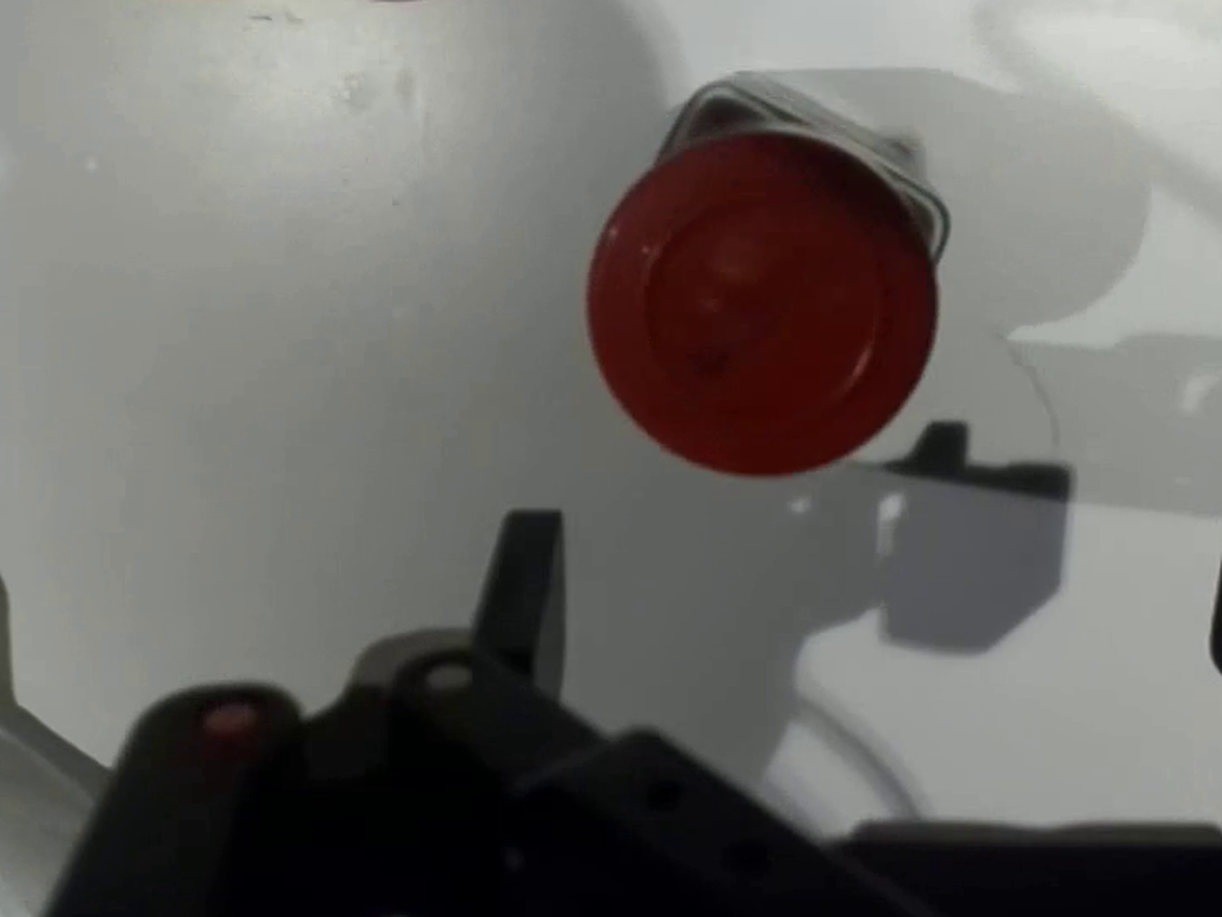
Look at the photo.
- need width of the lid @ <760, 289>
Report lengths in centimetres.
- Approximately 4.3cm.
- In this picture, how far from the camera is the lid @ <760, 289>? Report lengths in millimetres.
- Approximately 149mm.
